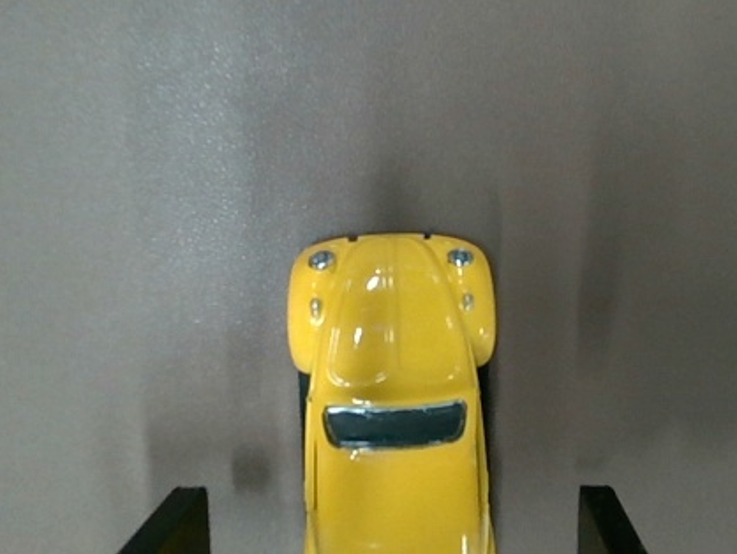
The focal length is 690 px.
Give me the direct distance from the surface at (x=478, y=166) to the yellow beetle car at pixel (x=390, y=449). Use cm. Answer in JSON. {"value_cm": 7.0}
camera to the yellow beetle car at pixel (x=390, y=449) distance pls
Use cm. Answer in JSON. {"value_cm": 14.6}
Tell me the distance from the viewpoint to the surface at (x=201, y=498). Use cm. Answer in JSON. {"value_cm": 15.5}
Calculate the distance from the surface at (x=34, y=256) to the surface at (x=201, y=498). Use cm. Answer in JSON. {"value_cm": 7.1}
